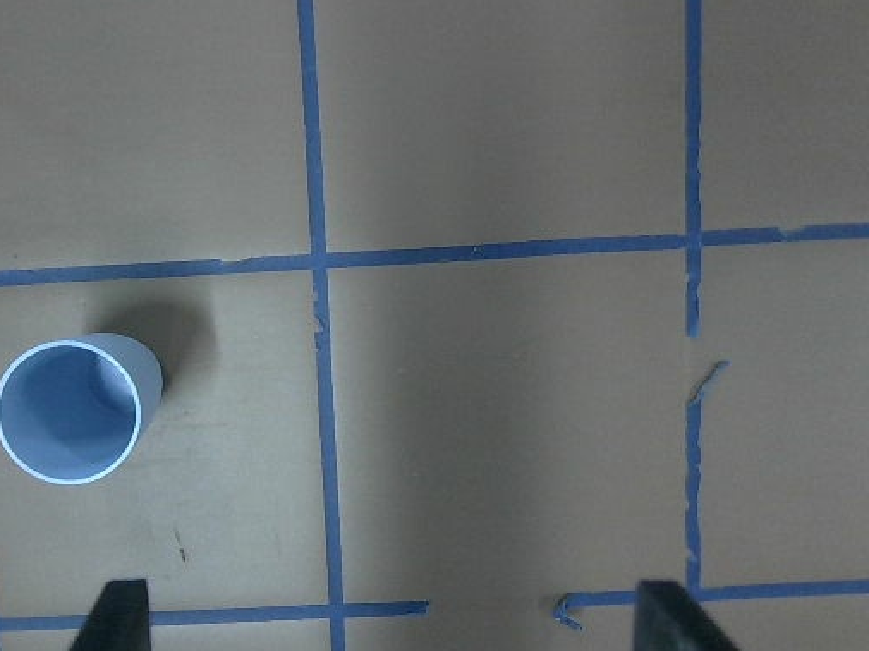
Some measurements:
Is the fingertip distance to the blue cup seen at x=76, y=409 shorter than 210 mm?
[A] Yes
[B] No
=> B
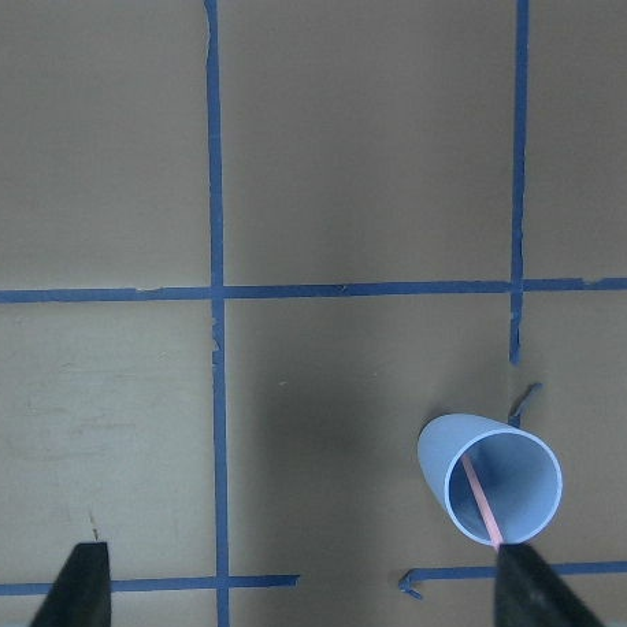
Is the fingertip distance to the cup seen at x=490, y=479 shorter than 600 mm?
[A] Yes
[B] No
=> A
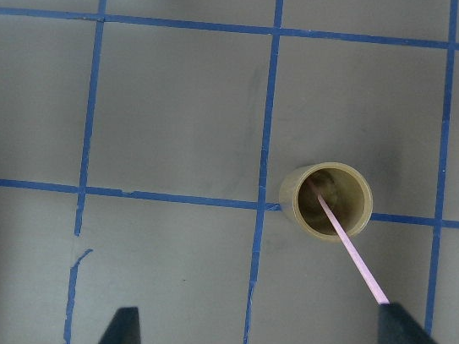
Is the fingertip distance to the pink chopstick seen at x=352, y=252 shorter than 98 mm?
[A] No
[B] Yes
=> A
